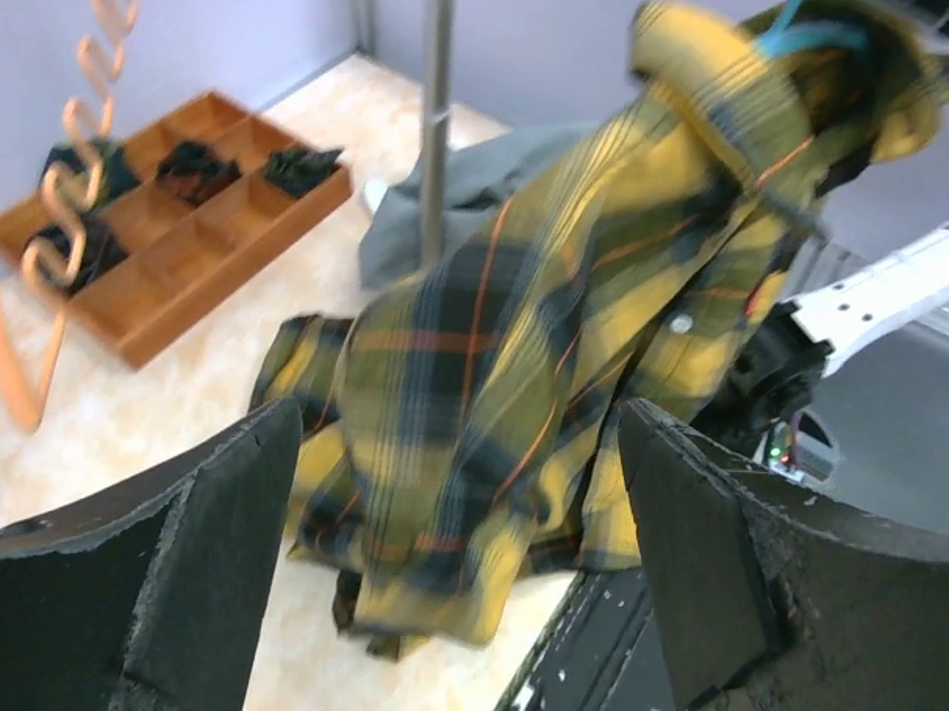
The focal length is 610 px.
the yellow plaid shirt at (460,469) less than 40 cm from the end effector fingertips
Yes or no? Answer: yes
